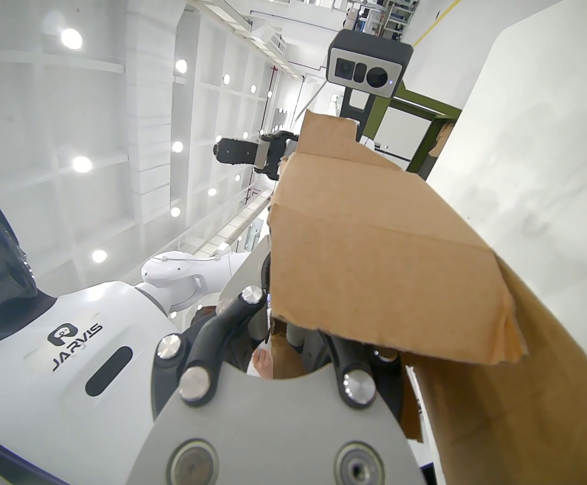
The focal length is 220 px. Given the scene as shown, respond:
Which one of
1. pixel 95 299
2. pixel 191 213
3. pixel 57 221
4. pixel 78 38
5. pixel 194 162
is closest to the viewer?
pixel 95 299

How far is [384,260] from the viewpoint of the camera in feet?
0.213

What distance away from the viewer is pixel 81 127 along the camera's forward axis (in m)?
2.862

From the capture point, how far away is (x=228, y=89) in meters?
4.697

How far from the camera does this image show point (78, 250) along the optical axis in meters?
3.212

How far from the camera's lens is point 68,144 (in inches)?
109.59

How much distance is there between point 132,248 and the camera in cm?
407.4

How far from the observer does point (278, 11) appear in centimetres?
371.4

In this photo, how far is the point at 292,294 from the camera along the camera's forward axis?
63 mm

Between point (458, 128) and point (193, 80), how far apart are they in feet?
15.851

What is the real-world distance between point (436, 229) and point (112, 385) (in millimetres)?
394

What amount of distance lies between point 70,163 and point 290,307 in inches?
171.11

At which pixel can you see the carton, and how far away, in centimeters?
(367,256), 6.6 centimeters

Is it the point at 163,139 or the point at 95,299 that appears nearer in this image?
the point at 95,299

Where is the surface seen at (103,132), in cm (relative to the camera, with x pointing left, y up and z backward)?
(287.8, 155.7, -315.5)

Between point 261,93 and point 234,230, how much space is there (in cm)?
386.6

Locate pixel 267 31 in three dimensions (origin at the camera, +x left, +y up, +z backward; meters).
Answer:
(0.435, 3.849, -3.912)

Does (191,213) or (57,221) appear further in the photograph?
(191,213)
